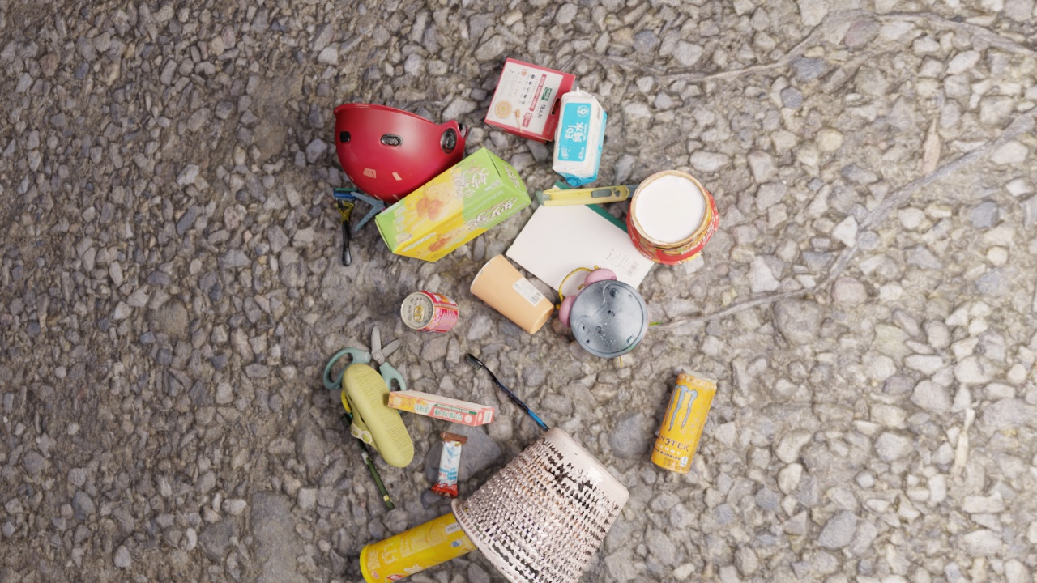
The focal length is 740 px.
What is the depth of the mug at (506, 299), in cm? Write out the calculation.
Edge pixels: (480, 268), (544, 324)
True size across the line of sight: about 13.5 cm
Size in pixels = sqrt((544 - 480)^2 + (324 - 268)^2) = 85 px
Depth = focal length * true size / size in pixels = 740 * 13.5 / 85 = 117.5 cm
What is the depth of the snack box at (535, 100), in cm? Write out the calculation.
Edge pixels: (541, 66), (517, 135)
True size across the line of sight: about 12.0 cm
Size in pixels = sqrt((541 - 517)^2 + (135 - 66)^2) = 73 px
Depth = focal length * true size / size in pixels = 740 * 12.0 / 73 = 121.6 cm
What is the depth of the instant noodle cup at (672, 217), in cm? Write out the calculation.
Edge pixels: (672, 169), (672, 265)
True size across the line of sight: about 14.0 cm
Size in pixels = 265 - 169 = 96 px
Depth = focal length * true size / size in pixels = 740 * 14.0 / 96 = 107.9 cm
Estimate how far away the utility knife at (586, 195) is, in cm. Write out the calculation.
Edge pixels: (535, 197), (632, 194)
True size across the line of sight: about 15.3 cm
Size in pixels = sqrt((632 - 535)^2 + (197 - 194)^2) = 97 px
Depth = focal length * true size / size in pixels = 740 * 15.3 / 97 = 116.7 cm
